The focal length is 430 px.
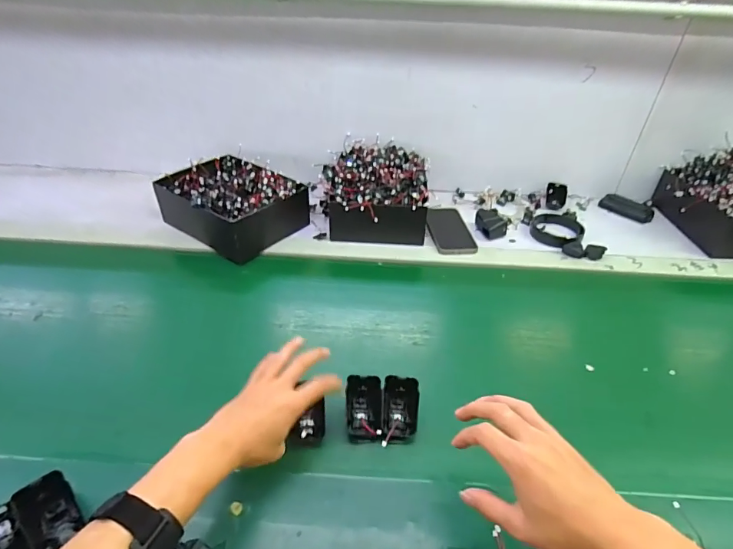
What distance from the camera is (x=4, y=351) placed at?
819 mm

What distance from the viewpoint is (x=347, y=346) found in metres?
0.61

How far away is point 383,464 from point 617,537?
0.27 meters

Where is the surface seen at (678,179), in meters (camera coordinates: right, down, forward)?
(0.657, -0.199, 0.888)

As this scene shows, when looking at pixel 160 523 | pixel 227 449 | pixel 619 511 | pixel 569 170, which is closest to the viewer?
pixel 619 511

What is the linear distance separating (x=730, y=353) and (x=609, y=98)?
0.69 m

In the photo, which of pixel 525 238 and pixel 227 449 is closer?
pixel 227 449

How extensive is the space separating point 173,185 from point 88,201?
24.0 centimetres

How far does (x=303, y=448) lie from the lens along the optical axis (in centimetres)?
48.9

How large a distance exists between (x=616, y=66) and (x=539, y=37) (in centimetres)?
16.0

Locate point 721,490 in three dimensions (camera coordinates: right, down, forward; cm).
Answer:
(88.6, 54.0, 105.3)

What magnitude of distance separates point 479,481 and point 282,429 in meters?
0.24

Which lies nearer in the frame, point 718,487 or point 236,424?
point 236,424

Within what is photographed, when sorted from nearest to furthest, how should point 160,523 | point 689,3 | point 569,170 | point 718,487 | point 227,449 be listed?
1. point 160,523
2. point 227,449
3. point 689,3
4. point 569,170
5. point 718,487

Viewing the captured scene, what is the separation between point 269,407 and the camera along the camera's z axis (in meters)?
0.43

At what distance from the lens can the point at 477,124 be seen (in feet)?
3.16

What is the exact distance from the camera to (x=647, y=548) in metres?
0.28

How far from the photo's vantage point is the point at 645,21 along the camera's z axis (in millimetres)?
784

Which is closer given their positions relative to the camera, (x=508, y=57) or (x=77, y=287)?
(x=508, y=57)

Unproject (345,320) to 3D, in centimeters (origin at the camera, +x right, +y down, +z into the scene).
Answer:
(-3.3, 7.3, 66.9)

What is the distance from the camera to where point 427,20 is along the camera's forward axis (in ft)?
2.88

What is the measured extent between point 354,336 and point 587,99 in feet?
2.29

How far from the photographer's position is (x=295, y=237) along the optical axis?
2.678 ft
